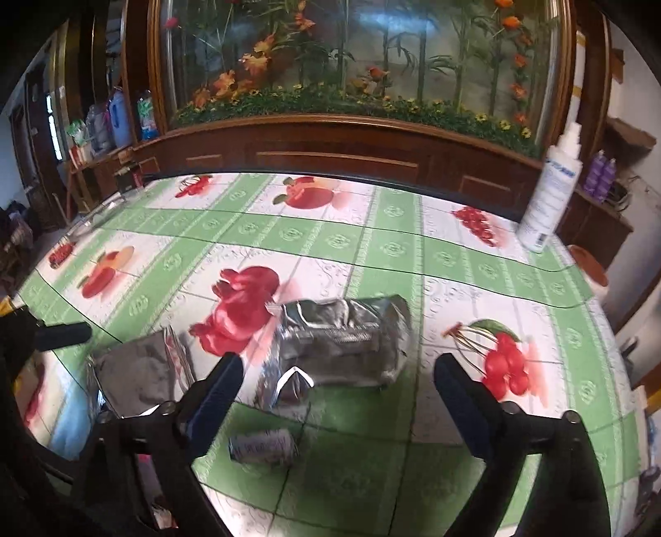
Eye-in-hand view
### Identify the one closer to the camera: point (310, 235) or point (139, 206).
point (310, 235)

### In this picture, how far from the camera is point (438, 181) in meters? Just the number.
0.896

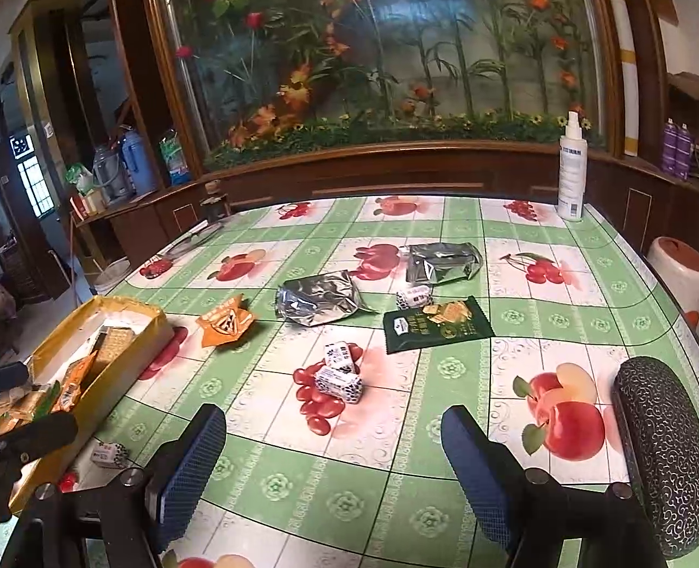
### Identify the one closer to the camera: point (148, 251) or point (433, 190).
point (433, 190)

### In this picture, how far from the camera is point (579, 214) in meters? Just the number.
0.432

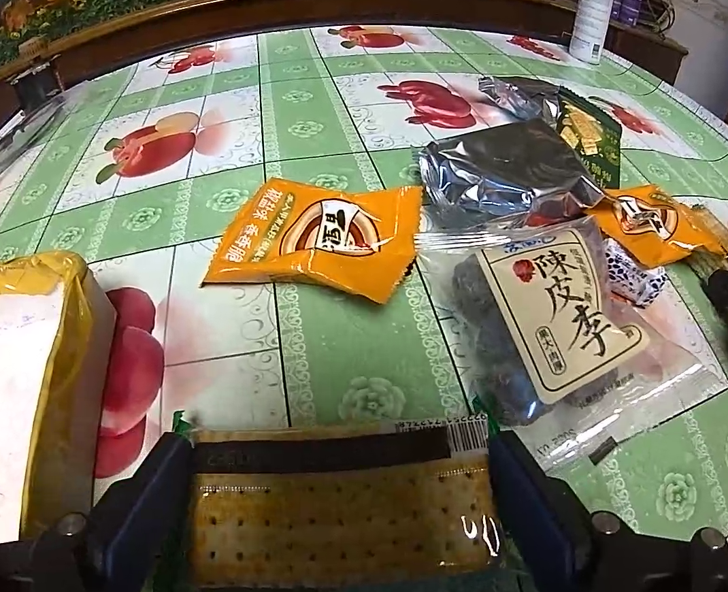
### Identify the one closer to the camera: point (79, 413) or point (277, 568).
point (277, 568)

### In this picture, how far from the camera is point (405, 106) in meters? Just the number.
0.282

